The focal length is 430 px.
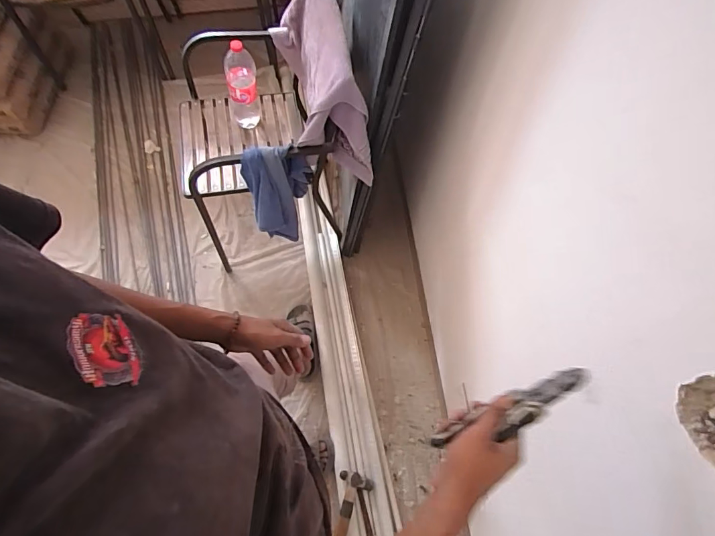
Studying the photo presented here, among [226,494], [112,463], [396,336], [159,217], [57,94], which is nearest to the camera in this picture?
[112,463]

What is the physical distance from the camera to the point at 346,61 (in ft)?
3.288

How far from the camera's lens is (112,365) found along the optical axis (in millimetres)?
289

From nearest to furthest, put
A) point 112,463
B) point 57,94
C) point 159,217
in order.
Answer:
point 112,463, point 159,217, point 57,94

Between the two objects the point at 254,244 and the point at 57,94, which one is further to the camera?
the point at 57,94

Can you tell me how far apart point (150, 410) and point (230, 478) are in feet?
0.264

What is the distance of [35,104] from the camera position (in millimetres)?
1800

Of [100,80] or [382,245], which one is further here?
[100,80]

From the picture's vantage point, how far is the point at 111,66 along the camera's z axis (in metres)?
2.068

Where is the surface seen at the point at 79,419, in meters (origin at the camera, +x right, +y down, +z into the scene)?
(-0.154, 0.084, 0.237)

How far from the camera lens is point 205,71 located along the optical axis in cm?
202.0

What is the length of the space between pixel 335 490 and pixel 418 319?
637 mm

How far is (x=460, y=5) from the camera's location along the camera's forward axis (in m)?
0.904

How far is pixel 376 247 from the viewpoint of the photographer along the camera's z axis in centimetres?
165.9

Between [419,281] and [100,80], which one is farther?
[100,80]

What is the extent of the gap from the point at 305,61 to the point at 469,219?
71.1cm

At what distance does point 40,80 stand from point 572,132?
2.108 meters

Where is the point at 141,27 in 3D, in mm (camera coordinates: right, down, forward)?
(-992, -1107, 1933)

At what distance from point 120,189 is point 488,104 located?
5.011 feet

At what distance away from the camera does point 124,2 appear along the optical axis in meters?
1.800

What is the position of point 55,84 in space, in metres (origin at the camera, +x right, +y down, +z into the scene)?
(-1.405, -0.857, 1.962)

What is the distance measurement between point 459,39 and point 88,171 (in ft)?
5.382

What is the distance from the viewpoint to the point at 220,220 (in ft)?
5.677
